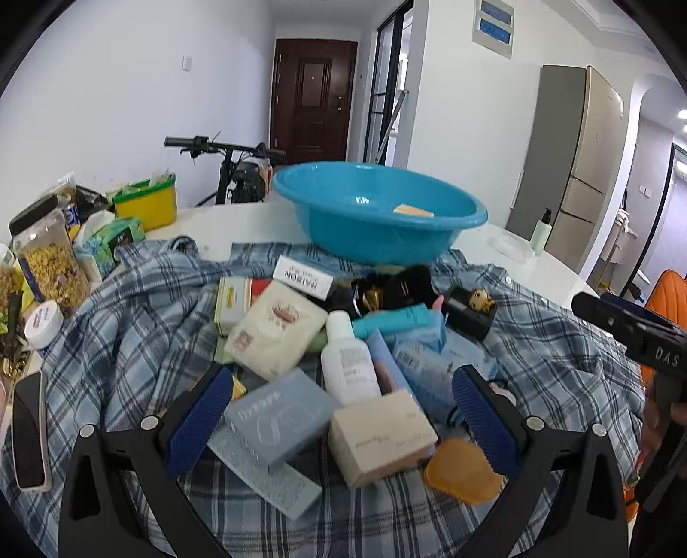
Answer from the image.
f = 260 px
Give me the depth of the grey-blue box @ (279, 416). [centimeters] Roughly is fine.

14 cm

Where along the depth axis is the surface at (453, 146), counting from the camera, in centimeters? Roughly is fine.

139 cm

How far back is the cream pack @ (275, 331) relative to the beige box @ (380, 436), as seen by the camera, in centimeters? Roughly is fine.

7 cm

